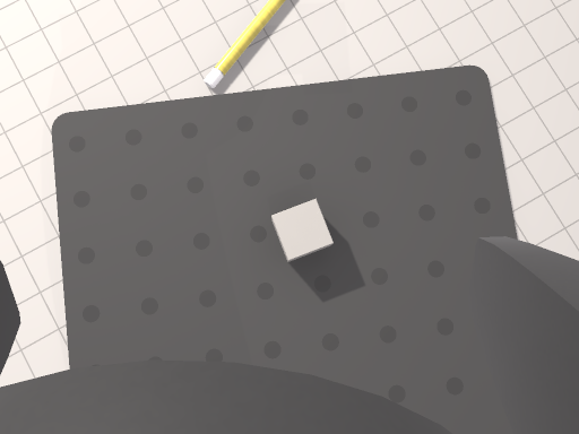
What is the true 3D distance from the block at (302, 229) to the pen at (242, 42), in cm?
13.4
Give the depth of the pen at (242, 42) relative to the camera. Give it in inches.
13.5
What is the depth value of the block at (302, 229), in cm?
30.5
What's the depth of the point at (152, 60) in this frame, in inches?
13.7
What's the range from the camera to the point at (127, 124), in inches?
13.4
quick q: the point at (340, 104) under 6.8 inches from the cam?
No.
